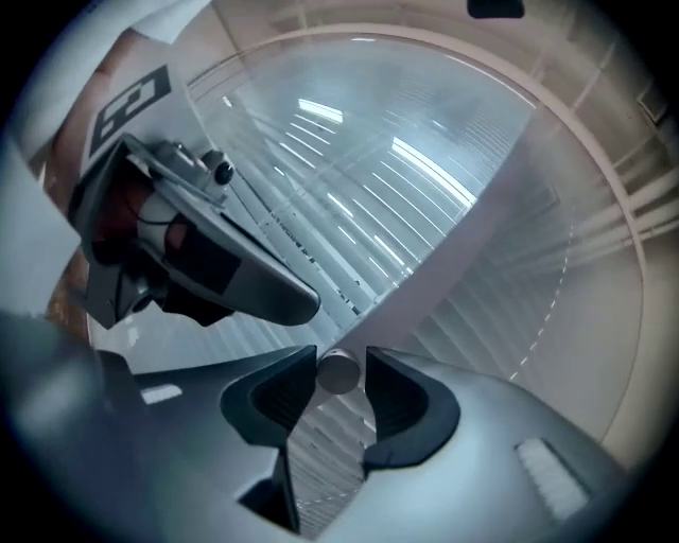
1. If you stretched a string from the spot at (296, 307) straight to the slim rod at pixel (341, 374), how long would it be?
0.07 m.
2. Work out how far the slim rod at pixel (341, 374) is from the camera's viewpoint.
0.11 m.
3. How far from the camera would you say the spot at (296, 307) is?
0.09 m.
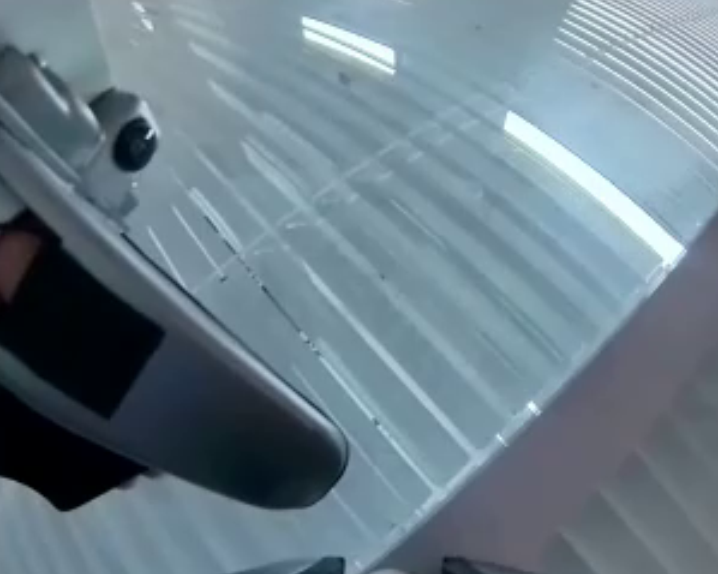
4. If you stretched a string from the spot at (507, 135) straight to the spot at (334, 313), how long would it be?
0.17 m.
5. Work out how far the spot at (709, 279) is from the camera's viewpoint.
0.13 m.
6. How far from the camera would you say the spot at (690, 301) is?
0.13 m.
